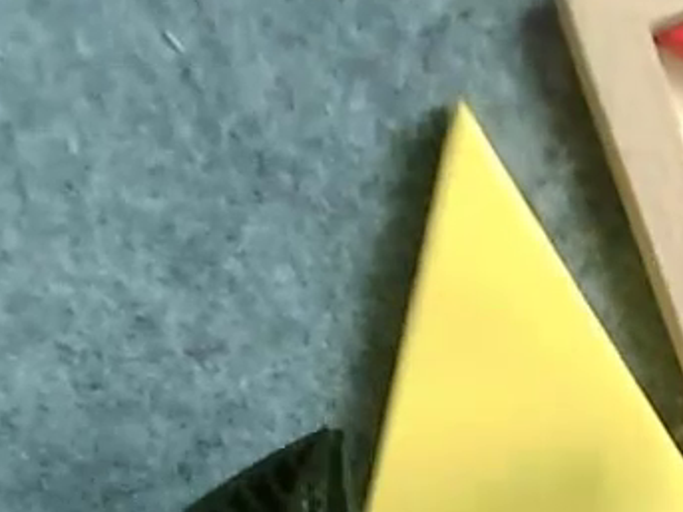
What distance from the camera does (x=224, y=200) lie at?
137mm

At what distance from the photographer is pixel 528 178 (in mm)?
135

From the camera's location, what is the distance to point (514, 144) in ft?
0.44

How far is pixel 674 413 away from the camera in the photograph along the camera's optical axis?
0.14 metres

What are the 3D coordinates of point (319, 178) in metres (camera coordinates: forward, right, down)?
(0.136, -0.003, -0.012)

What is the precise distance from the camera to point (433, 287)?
131 millimetres

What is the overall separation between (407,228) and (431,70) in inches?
0.93

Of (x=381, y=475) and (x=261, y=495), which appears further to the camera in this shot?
(x=381, y=475)

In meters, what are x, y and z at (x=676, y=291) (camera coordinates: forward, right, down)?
(0.130, 0.049, 0.005)

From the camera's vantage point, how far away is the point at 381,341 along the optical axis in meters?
0.14

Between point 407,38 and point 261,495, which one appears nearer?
point 261,495

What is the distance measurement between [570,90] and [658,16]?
0.053 ft

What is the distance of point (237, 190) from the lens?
0.448ft

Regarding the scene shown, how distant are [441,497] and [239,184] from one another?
5.7 cm

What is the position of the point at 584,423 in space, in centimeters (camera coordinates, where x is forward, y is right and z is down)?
(13.3, 3.7, 2.5)

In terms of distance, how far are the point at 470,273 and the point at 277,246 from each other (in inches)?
1.18

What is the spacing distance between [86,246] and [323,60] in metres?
0.04

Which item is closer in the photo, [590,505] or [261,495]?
[261,495]

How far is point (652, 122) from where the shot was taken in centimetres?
12.5

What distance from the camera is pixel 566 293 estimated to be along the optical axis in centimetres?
12.9
